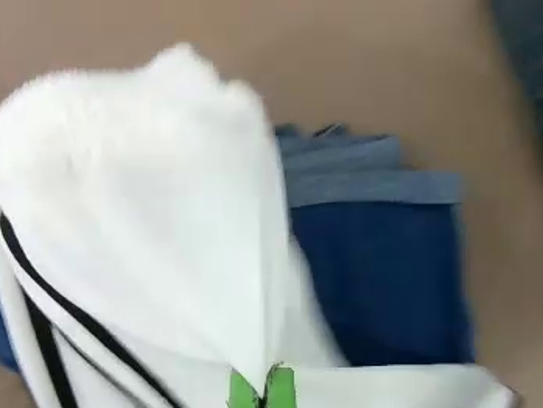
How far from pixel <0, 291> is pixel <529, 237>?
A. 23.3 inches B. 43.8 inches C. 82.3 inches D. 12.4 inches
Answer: D
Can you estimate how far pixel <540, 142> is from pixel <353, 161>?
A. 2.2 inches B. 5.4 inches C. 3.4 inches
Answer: B
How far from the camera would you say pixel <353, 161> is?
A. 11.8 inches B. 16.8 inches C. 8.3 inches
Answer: A
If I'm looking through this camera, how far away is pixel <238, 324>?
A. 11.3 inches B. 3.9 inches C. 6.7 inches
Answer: C
